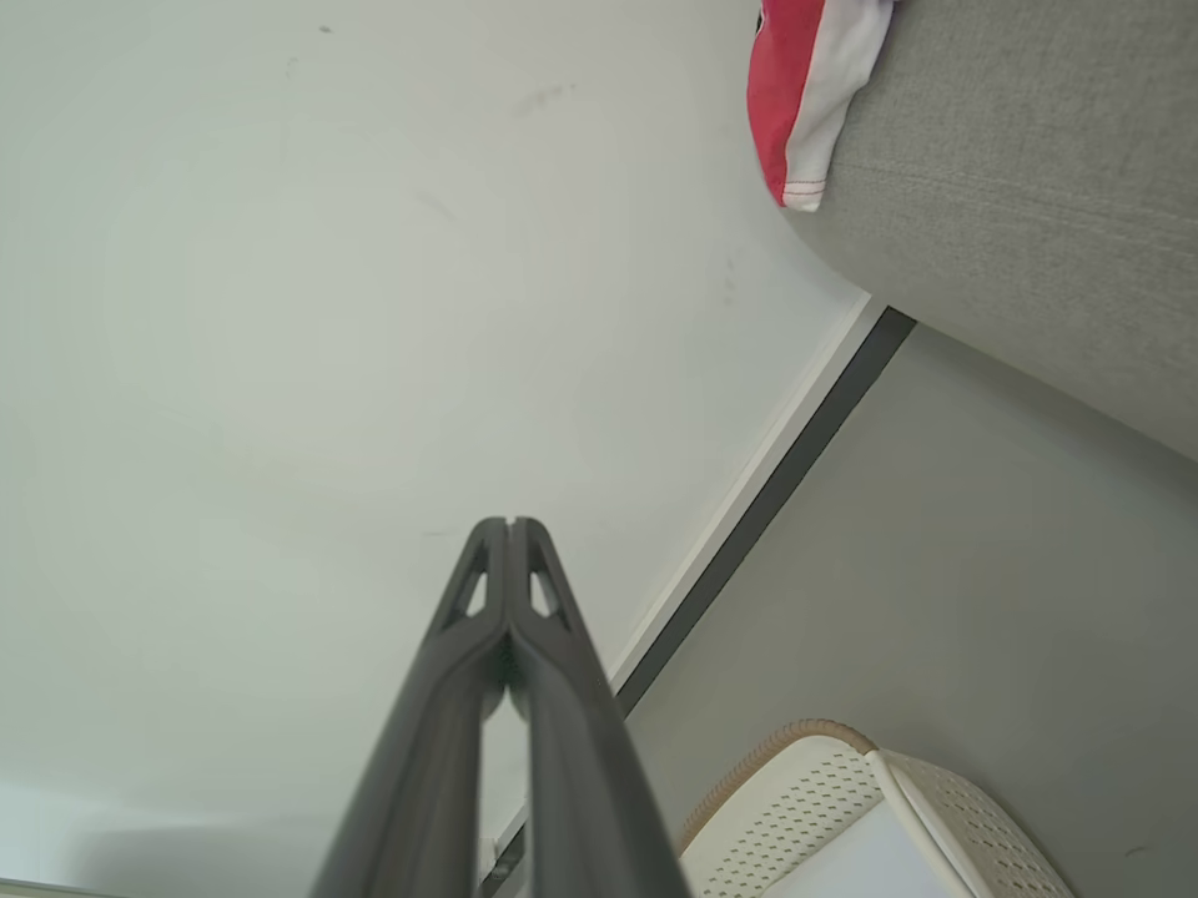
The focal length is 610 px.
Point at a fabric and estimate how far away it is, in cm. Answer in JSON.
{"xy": [821, 35], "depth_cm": 23.8}
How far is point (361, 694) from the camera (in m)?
0.803
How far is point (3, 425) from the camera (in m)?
0.562
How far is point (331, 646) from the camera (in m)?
0.753
